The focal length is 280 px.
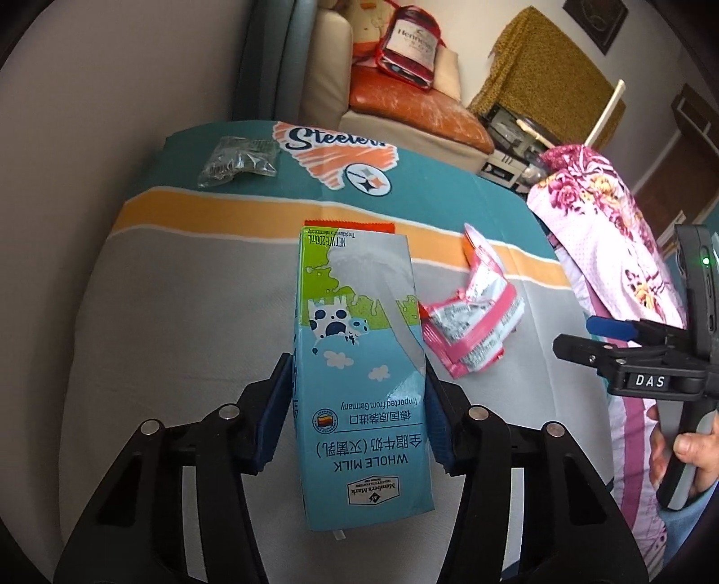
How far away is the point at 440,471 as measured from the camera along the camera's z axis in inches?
6.40

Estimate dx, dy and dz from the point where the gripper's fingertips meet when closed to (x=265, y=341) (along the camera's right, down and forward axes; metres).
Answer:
(-0.059, -0.002, 0.049)

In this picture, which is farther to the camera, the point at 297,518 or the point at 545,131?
the point at 545,131

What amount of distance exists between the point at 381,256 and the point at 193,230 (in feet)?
0.58

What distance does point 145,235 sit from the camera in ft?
0.61

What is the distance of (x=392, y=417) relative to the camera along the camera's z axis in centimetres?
9.6

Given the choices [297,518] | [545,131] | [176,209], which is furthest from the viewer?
[545,131]

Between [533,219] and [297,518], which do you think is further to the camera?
[533,219]

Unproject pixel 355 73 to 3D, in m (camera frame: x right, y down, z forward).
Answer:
(0.013, -0.845, 0.822)

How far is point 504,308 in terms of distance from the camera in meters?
0.21

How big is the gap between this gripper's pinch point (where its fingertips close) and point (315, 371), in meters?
0.04

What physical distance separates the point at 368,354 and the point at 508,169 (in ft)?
5.35

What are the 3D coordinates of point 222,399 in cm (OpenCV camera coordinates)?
(-8.1, 6.7, 15.1)

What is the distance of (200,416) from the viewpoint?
14.0cm

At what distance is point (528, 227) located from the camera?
0.39m

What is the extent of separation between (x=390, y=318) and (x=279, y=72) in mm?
823

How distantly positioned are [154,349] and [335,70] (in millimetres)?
867

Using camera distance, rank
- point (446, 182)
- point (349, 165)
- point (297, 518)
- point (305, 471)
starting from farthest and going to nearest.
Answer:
point (446, 182) → point (349, 165) → point (297, 518) → point (305, 471)

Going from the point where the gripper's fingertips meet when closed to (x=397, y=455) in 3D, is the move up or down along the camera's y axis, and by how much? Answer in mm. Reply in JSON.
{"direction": "down", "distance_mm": 27}

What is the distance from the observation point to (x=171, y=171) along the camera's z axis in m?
0.23

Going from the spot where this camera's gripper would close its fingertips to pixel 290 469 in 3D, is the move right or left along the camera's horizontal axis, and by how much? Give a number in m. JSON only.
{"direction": "left", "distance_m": 0.037}

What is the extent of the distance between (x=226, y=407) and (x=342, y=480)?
49mm

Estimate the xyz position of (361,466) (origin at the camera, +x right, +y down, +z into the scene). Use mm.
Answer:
(4, 64, 87)

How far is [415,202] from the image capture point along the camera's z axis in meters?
0.31

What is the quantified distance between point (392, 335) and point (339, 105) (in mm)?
904

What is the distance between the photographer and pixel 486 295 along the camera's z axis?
0.22 metres
